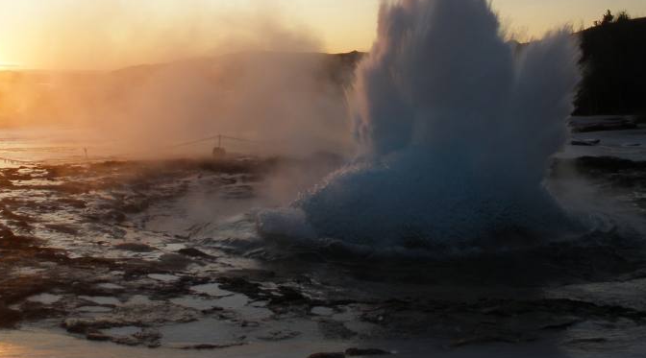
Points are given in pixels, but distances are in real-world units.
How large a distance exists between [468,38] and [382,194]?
6.97 feet

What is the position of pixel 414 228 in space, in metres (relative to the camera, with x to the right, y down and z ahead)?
(0.97, 0.53, 7.66)

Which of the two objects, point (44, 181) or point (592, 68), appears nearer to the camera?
point (44, 181)

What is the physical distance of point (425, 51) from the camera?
336 inches

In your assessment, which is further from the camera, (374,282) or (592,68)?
(592,68)

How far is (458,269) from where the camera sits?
6.74 meters

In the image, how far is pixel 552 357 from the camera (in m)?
4.21

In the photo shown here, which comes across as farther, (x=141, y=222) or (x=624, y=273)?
(x=141, y=222)

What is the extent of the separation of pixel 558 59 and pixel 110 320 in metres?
6.21

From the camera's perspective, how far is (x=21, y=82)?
68295 mm

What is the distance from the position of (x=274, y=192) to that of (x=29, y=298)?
6.46 metres

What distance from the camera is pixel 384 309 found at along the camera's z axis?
5.37 meters

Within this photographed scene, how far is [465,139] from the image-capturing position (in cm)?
842

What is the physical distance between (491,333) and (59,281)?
3.54m

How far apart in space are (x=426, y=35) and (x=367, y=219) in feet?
7.70

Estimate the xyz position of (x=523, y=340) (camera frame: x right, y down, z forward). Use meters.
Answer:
(1.26, 1.02, 4.59)

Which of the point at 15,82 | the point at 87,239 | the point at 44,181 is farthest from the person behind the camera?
the point at 15,82

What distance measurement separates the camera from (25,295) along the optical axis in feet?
18.5

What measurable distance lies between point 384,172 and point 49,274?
3818mm

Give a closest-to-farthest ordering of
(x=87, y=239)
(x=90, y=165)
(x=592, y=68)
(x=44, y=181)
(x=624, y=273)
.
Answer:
(x=624, y=273)
(x=87, y=239)
(x=44, y=181)
(x=90, y=165)
(x=592, y=68)

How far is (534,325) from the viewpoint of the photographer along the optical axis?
16.1 feet

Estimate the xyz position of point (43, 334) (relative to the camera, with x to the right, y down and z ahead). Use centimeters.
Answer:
(-181, 101, 473)

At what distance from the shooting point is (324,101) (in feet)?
80.2
